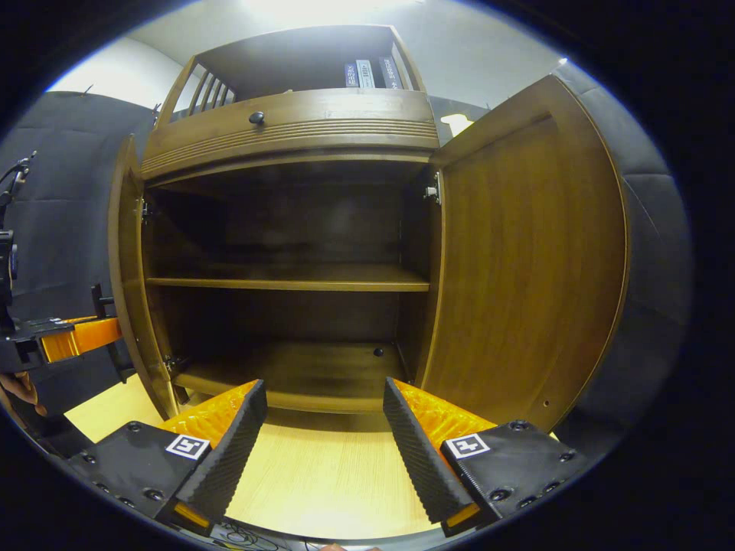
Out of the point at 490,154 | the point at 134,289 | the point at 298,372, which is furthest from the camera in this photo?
the point at 298,372

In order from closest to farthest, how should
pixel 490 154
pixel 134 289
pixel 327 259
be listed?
pixel 490 154 → pixel 134 289 → pixel 327 259

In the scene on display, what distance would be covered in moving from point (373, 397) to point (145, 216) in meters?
0.618

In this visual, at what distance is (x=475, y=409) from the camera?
0.207 m

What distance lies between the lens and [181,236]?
43.5 cm

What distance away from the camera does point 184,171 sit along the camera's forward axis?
298mm

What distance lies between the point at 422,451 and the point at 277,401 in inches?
18.04

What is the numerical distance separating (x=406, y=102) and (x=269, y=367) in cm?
69.4

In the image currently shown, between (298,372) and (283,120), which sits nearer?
(283,120)

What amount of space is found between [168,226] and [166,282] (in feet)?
0.516

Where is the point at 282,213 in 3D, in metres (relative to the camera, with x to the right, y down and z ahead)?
(-0.227, -0.197, 0.626)

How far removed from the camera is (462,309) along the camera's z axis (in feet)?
0.896

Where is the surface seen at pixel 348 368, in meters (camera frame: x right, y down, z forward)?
(-0.040, 0.261, 0.569)

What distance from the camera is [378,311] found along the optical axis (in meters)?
0.713

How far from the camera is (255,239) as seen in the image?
631mm

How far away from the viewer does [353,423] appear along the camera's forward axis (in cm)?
48.0

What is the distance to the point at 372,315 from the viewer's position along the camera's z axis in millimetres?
715

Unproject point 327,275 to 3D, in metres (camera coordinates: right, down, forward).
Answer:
(-0.069, 0.001, 0.418)

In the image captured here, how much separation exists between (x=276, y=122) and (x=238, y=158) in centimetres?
9.1

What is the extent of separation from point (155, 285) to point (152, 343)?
136 mm

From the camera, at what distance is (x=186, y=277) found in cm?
35.0

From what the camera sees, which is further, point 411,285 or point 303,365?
point 303,365

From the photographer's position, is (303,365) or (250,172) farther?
(303,365)
